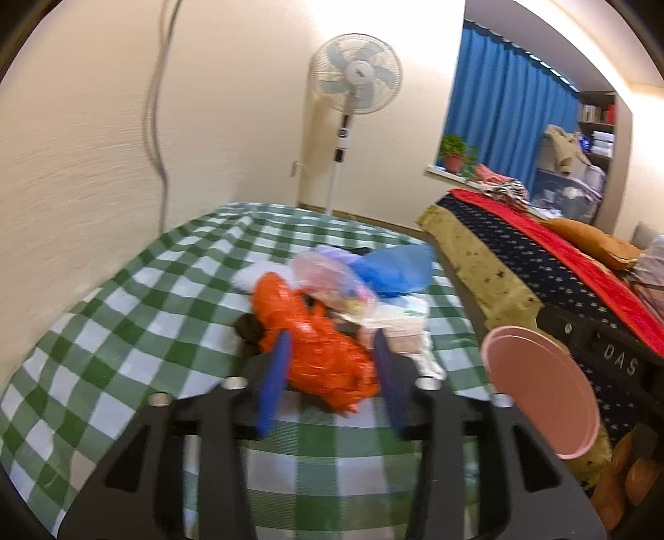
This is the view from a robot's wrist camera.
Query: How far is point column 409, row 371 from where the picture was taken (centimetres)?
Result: About 8.5 centimetres from the camera.
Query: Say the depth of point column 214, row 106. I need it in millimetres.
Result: It's roughly 373 millimetres from the lens.
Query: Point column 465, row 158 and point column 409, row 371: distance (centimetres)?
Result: ~202.3 centimetres
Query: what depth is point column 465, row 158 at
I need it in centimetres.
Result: Depth: 161.2 centimetres.
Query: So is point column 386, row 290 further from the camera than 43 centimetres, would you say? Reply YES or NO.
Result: NO
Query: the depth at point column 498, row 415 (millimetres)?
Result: Somewhere near 54 millimetres.
